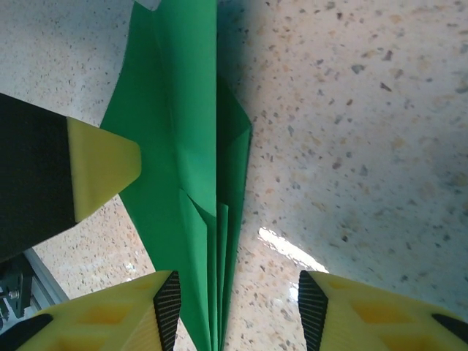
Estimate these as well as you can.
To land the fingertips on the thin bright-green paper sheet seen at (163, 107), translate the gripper 4.0 cm left, 3.9 cm up and 8.3 cm forward.
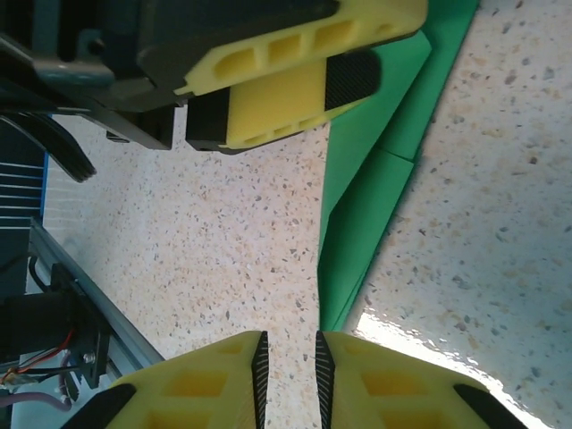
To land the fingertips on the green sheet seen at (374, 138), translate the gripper 3.2 cm right, 3.9 cm up and 6.8 cm forward.
